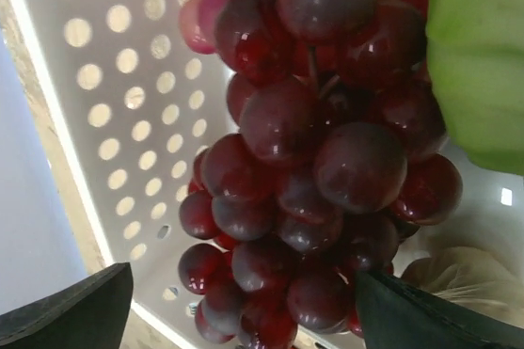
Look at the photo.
How far are the pincers' tips from the white basket @ (134, 89) in inches? Answer: I estimate 3.1 inches.
